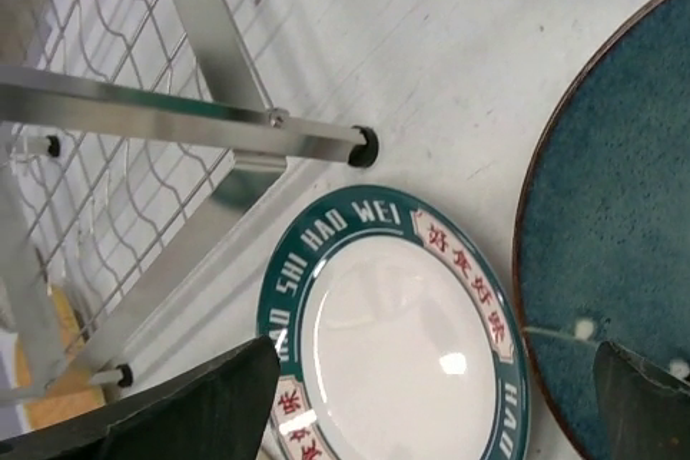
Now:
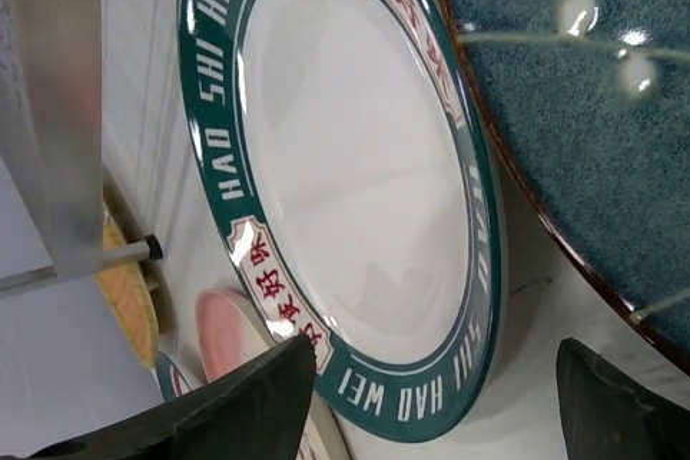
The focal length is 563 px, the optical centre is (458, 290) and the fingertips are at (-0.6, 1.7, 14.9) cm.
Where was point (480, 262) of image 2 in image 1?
[503, 438]
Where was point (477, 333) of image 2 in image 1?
out of view
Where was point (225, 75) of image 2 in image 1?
[302, 278]
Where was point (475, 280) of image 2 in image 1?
[496, 447]
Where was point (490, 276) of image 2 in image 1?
[515, 450]
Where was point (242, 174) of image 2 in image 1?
[292, 345]
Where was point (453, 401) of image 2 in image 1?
out of view
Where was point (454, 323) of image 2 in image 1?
out of view
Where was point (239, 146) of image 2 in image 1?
[296, 326]
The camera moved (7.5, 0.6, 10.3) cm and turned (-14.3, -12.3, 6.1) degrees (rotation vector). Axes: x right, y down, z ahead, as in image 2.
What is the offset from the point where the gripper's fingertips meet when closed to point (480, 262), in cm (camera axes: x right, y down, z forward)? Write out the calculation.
Same point in image 1: (503, 438)
Lens distortion: small
Without the rotation = (503, 438) rotated by (14.3, 12.3, -6.1) degrees = (634, 285)
Parallax in x = 634 - 480 = 154 px
Pixels from centre = 634 - 458 = 176 px
Depth = (focal length * move right - pixels from centre * move ahead) / parallax = (563 * 7.5 - 176 * 10.3) / 154 = (4222.5 - 1812.8) / 154 = 2409.7 / 154 = 15.6 cm
Right of the camera = (x - centre x) * depth / focal length = (480 - 458) * 15.6 / 563 = 0.6 cm
Down from the camera = (y - centre y) * depth / focal length = (262 - 290) * 15.6 / 563 = -0.8 cm
Offset = (right, down, depth) - fingertips = (0.6, -0.8, 15.6) - (-0.6, 1.7, 14.9) = (1.2, -2.5, 0.7) cm
Would closing now pinch that exact spot? no
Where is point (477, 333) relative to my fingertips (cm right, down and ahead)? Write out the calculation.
Same point in image 1: out of view, so can't triangulate
Estimated depth ~ 16.1 cm
Right of the camera = (x - centre x) * depth / focal length = (477 - 458) * 16.1 / 563 = 0.5 cm
Down from the camera = (y - centre y) * depth / focal length = (333 - 290) * 16.1 / 563 = 1.2 cm
Offset = (right, down, depth) - fingertips = (0.5, 1.2, 16.1) - (-0.6, 1.7, 14.9) = (1.1, -0.5, 1.2) cm
Would closing now pinch that exact spot? maybe
